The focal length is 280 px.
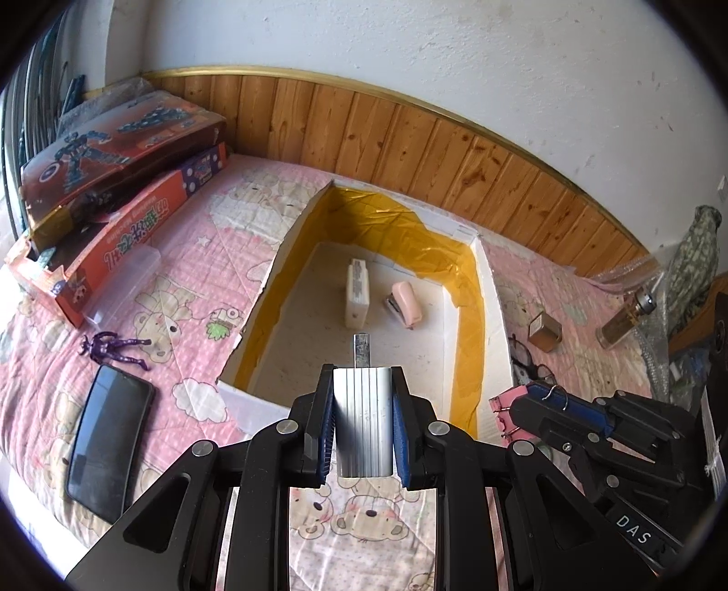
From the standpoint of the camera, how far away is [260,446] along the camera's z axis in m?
0.068

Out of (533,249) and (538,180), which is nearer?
(538,180)

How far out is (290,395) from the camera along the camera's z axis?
0.916 ft

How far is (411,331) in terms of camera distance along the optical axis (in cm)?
37.8

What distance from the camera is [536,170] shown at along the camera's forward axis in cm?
51.6

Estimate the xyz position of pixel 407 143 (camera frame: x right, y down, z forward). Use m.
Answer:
(0.106, -0.350, 0.546)

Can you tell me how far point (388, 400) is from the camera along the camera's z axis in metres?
0.097

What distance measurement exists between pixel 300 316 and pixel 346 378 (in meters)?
0.258

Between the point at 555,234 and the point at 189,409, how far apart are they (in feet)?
2.848

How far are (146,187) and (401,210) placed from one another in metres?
0.428

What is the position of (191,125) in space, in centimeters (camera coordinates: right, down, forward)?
(-33.6, -35.1, 40.4)

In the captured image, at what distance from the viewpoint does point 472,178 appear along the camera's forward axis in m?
0.578

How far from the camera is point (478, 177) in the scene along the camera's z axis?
57.2cm

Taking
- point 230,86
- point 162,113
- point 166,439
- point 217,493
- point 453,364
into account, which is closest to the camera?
point 217,493

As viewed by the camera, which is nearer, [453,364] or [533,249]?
[453,364]

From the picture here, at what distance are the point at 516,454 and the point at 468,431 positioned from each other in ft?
0.689

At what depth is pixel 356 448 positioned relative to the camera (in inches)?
3.68

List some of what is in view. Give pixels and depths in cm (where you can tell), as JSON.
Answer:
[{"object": "open white cardboard box", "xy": [495, 318], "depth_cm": 27.1}, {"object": "white ribbed charger plug", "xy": [363, 421], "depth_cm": 9.4}, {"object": "pink stapler", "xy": [405, 303], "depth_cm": 36.3}, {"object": "black phone", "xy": [107, 437]}, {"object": "cream-coloured small carton", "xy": [357, 292], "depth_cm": 32.5}, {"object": "pink quilt", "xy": [191, 291], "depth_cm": 32.5}]
